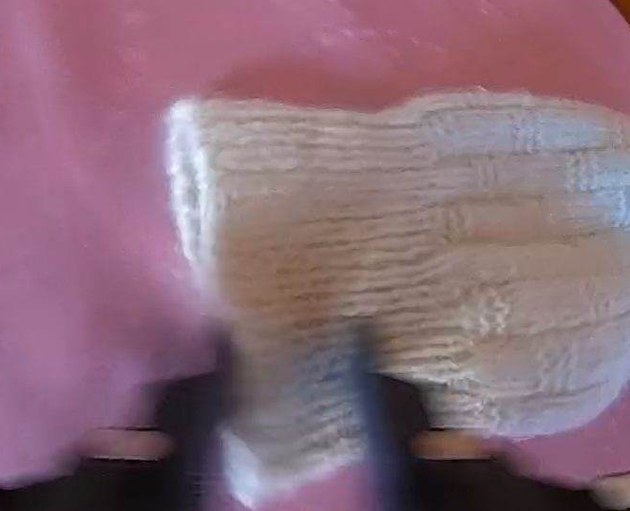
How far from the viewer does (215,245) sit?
0.13 metres

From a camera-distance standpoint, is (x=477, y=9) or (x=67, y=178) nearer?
(x=67, y=178)

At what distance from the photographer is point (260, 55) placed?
0.15 m

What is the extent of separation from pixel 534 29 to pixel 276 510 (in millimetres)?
201

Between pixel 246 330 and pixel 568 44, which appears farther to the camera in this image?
pixel 568 44

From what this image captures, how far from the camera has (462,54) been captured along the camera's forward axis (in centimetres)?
18.8

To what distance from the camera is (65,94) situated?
119 mm

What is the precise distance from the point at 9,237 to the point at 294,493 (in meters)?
0.08

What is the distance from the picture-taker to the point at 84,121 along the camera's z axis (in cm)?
12.0

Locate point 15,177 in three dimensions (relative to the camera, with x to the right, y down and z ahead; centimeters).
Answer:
(-6.2, -1.5, 11.0)

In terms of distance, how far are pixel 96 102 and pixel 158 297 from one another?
0.05 meters

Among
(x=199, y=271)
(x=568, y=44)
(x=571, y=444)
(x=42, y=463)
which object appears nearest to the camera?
(x=42, y=463)

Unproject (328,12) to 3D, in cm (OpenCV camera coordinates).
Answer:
(0.4, -7.2, 16.3)

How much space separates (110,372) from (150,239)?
0.03 metres

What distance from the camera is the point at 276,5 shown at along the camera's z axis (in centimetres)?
15.4

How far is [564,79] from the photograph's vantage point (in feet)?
0.71

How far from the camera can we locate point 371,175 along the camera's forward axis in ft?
0.47

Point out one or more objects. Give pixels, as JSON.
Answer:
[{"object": "sleeve cuff", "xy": [281, 412]}]
